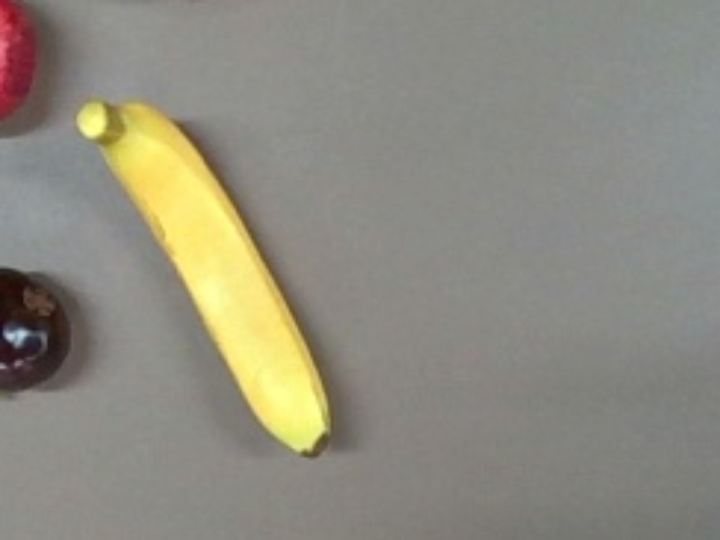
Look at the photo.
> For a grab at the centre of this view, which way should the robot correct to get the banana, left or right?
Left.
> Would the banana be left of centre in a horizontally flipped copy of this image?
No.
